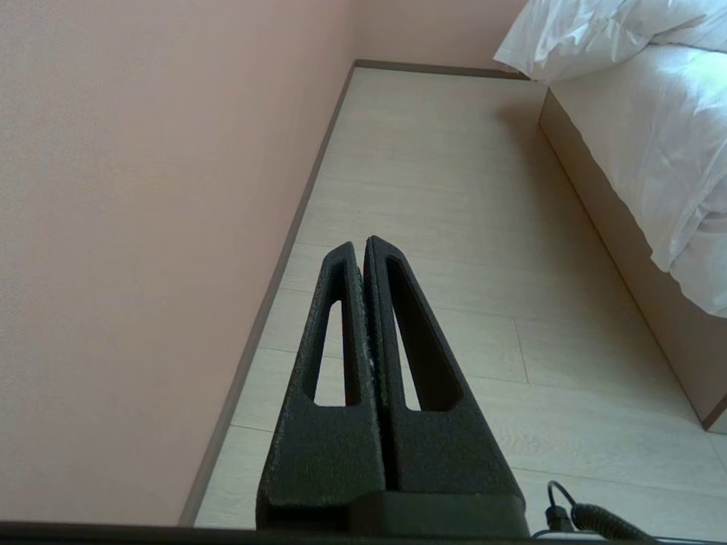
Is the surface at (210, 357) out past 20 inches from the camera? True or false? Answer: True.
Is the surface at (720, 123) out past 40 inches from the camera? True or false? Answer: False.
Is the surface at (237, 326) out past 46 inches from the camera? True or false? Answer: False.
